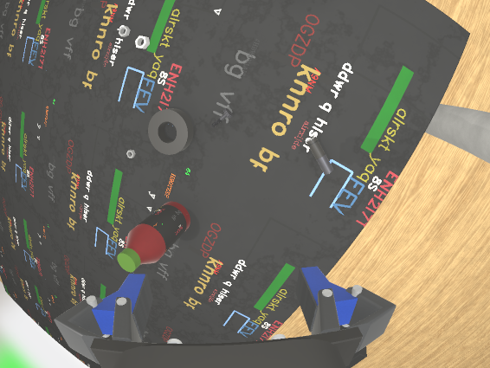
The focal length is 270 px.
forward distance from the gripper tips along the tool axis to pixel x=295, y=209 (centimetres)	24
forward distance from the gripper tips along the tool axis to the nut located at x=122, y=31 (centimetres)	32
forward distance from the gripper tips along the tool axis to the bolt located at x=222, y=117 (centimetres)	26
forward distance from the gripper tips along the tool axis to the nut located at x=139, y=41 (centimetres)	31
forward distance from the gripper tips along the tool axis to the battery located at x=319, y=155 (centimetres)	21
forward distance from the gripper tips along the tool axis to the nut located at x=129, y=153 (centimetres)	33
